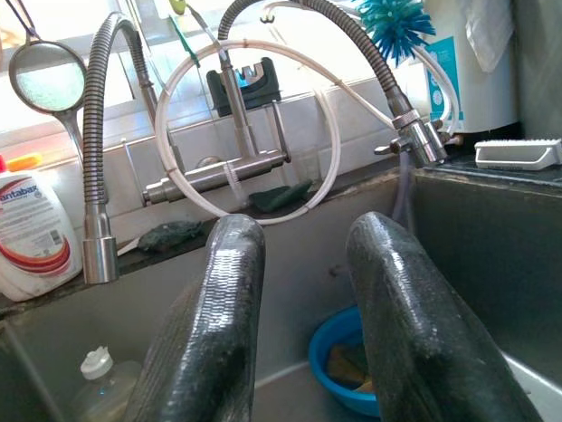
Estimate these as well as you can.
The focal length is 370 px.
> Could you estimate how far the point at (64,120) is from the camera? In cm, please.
Approximately 41.9 centimetres
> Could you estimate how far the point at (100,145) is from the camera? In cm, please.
Approximately 26.6 centimetres
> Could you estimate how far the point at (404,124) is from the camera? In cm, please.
Approximately 31.8 centimetres
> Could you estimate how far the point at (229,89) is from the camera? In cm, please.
Approximately 42.4 centimetres
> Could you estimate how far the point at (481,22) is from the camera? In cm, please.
Approximately 38.4 centimetres
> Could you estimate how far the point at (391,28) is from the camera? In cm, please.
Approximately 32.8 centimetres
